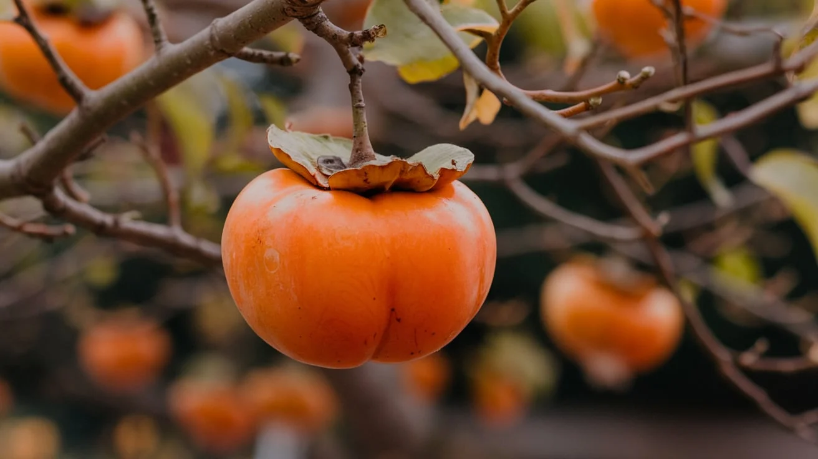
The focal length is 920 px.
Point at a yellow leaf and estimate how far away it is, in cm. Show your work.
Position in the image: (708, 156)
Endpoints: (699, 100), (717, 205)
Size in the image = √((717 - 699)² + (205 - 100)²) = 107 px
Real size ≈ 5.1 cm
Depth = focal length · real size / size in the image = 920 · 5.1 / 107 = 43.9 cm
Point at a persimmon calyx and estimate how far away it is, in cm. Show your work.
Position in the image: (370, 173)
Endpoints: (273, 154), (463, 173)
Size in the image = √((463 - 273)² + (173 - 154)²) = 191 px
Real size ≈ 5.3 cm
Depth = focal length · real size / size in the image = 920 · 5.3 / 191 = 25.5 cm
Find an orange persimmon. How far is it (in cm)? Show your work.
Position in the image: (356, 269)
Endpoints: (224, 262), (492, 274)
Size in the image = √((492 - 224)² + (274 - 262)²) = 268 px
Real size ≈ 7.0 cm
Depth = focal length · real size / size in the image = 920 · 7.0 / 268 = 24.0 cm
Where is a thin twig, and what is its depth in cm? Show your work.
Position in the image: (354, 77)
Endpoints: (320, 10), (369, 160)
Size in the image = √((369 - 320)² + (160 - 10)²) = 158 px
Real size ≈ 4.0 cm
Depth = focal length · real size / size in the image = 920 · 4.0 / 158 = 23.3 cm
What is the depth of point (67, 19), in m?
0.517
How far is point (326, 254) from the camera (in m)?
0.231
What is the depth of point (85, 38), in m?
0.506
